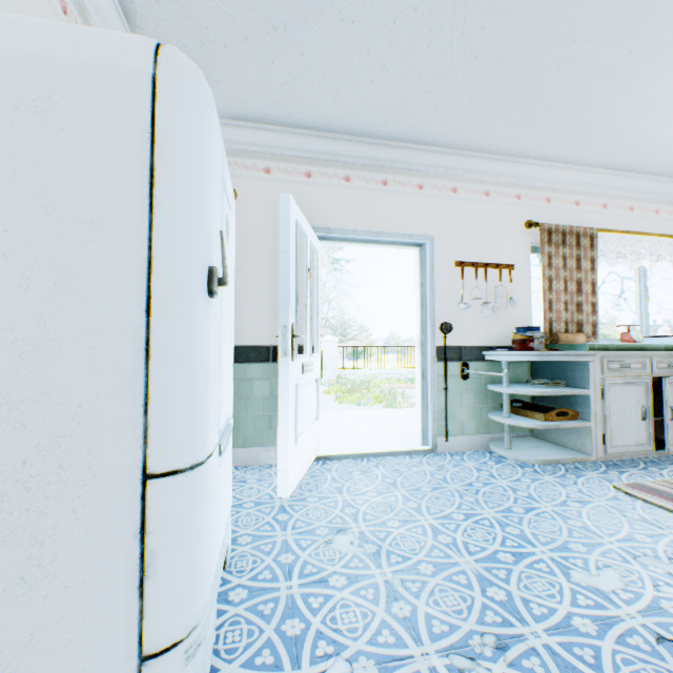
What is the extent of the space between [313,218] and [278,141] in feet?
2.61

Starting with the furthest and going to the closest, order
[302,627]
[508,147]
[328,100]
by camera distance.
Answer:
1. [508,147]
2. [328,100]
3. [302,627]

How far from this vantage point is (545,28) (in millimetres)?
2240

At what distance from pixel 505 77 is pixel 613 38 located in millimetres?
665

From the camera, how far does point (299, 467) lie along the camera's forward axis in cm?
258

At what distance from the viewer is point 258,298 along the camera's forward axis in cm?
323

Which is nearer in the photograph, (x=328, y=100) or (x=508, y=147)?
(x=328, y=100)

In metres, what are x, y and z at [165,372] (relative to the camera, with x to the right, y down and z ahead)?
(-0.48, 0.10, 0.95)

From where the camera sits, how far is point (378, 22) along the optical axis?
2.20 m

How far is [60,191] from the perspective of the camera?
2.98 ft

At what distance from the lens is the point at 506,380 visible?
3.30m

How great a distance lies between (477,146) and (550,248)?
54.9 inches

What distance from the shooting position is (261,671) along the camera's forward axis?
3.66 feet

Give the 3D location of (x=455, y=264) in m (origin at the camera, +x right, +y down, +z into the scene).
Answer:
(1.30, -0.78, 3.66)

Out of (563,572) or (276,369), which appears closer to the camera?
(563,572)

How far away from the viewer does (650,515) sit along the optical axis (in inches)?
85.4

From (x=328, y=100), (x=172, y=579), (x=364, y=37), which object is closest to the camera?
(x=172, y=579)

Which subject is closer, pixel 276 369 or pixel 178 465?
pixel 178 465

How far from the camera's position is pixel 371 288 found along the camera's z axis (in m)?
74.6

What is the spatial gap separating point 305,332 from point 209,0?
2216 millimetres

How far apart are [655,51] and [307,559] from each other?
13.3 ft

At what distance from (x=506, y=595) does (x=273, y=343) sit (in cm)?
247

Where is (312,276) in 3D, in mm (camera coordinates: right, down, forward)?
(-232, -593, 3299)
